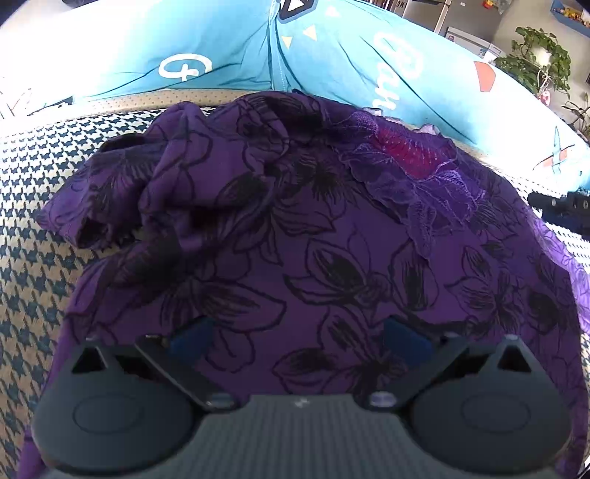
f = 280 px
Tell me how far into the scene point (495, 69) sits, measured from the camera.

About 30.8 cm

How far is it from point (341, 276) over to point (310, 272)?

About 2.1 cm

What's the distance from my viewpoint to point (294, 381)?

About 13.4 cm

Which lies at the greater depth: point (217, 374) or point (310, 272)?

Point (310, 272)

